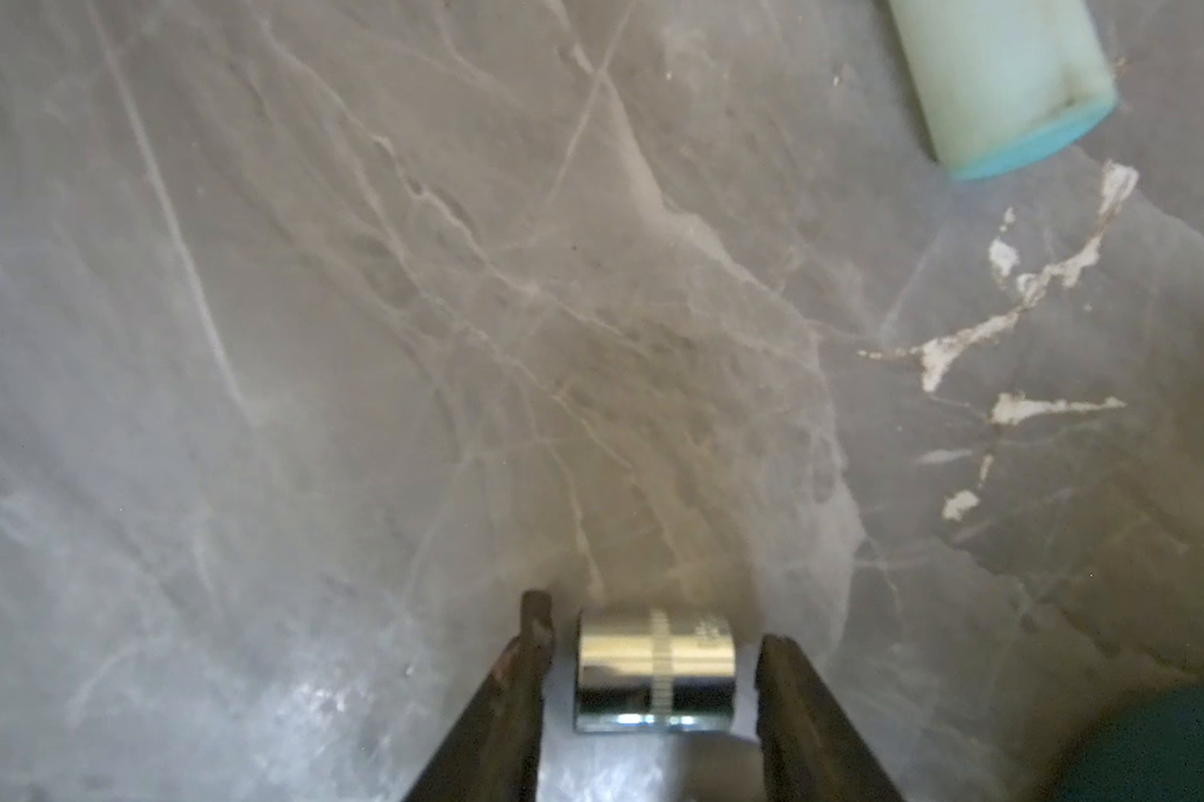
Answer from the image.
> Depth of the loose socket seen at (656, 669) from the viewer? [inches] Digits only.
3.5
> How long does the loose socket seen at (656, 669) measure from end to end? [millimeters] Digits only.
26
